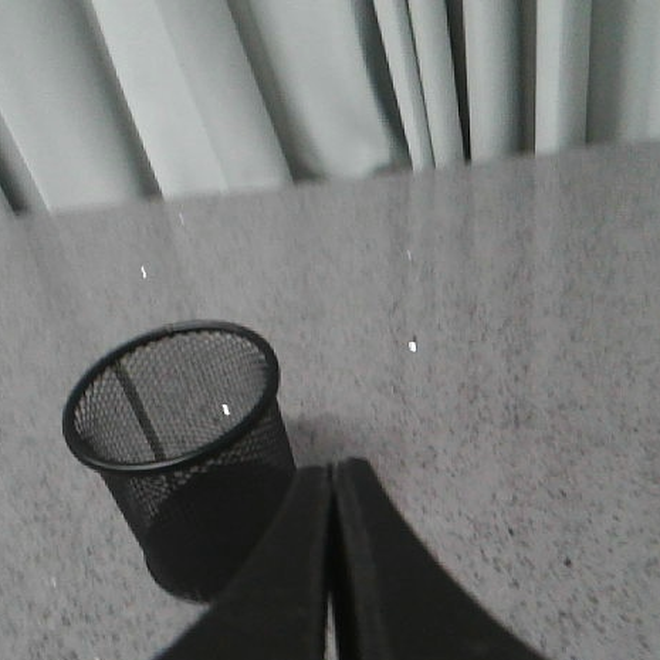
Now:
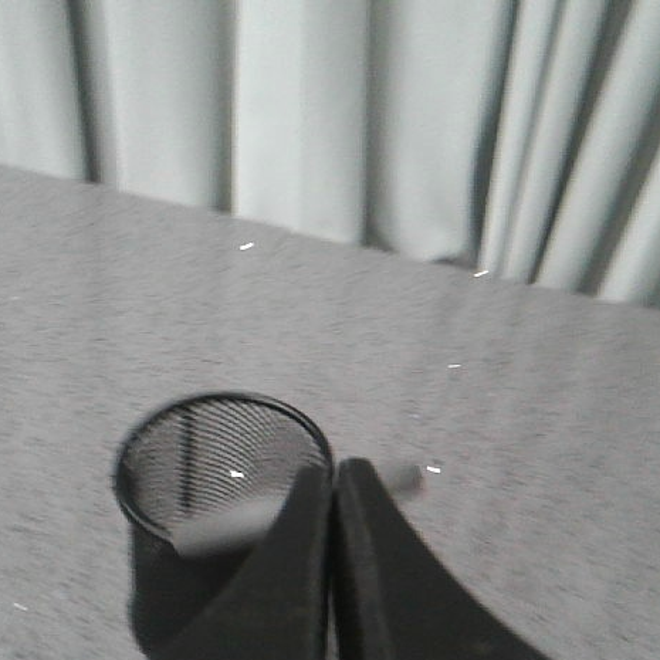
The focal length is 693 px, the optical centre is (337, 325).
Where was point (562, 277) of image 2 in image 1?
[493, 146]
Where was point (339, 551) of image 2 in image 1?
on the gripper
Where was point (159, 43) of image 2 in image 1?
[30, 49]
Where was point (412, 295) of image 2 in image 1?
[353, 208]
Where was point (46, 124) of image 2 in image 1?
out of view
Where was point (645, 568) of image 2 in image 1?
[634, 361]
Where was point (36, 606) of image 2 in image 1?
[68, 576]
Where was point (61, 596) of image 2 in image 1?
[90, 560]
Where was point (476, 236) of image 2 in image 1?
[399, 136]
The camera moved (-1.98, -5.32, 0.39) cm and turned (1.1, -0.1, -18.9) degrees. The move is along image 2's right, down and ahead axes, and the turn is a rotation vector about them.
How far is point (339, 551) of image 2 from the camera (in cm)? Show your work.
Same point in image 1: it moves with the camera, so can't triangulate
Depth by eye: about 9.1 cm
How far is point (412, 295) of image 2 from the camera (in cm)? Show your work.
Same point in image 1: (353, 208)
Lens distortion: small
Corrected for the turn = (353, 208) rotated by (-1.1, 0.1, 18.9) degrees = (389, 233)
Shift in y = 233 - 295 = -62 px
Pixels from centre = 233 - 325 = -92 px
Depth = (focal length * move down - pixels from centre * move ahead) / shift = (693 * (-5.32) - (-92) * 0.39) / (-62) = (-3686.76 - (-35.88)) / (-62) = -3650.88 / (-62) = 58.9 cm
